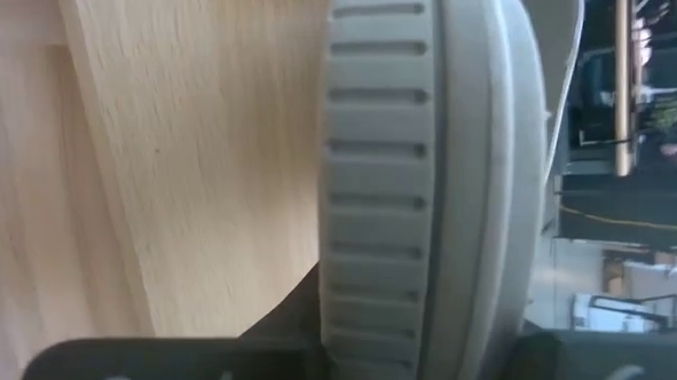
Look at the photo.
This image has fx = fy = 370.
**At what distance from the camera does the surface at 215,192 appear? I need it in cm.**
Around 15.9 centimeters

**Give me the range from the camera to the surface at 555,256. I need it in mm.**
Around 4010 millimeters

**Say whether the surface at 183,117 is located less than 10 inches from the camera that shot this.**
Yes

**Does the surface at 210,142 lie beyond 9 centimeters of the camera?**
Yes

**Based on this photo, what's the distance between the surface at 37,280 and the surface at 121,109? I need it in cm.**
Around 6.7 centimeters

